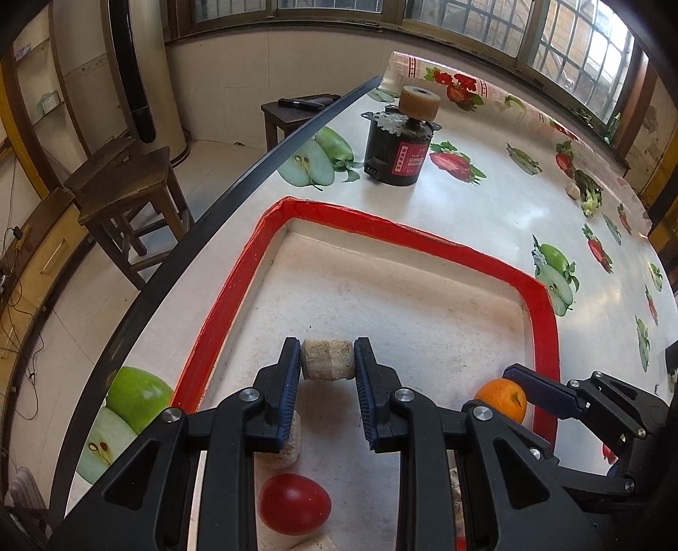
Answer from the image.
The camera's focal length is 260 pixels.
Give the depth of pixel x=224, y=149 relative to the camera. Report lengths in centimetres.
156.2 centimetres.
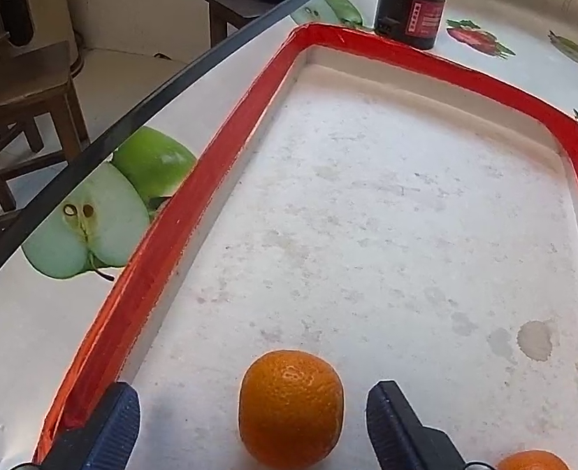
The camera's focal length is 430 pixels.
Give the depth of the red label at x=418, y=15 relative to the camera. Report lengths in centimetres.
31.5 centimetres.
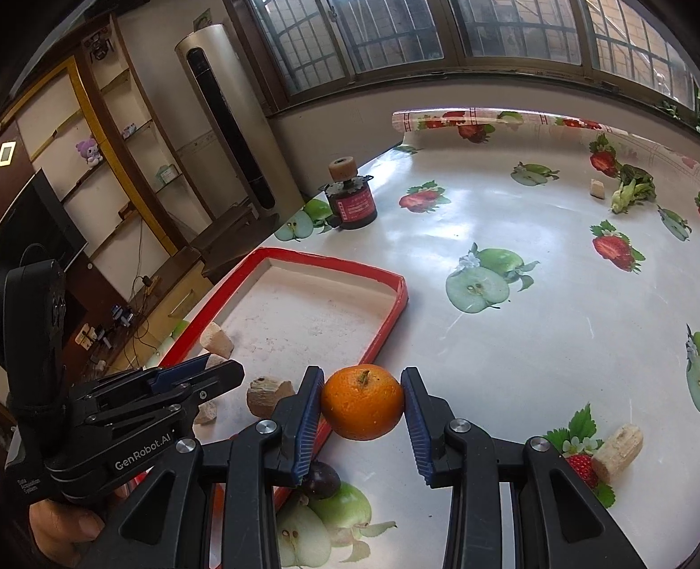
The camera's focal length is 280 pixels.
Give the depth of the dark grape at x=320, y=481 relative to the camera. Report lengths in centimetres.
13.6 centimetres.
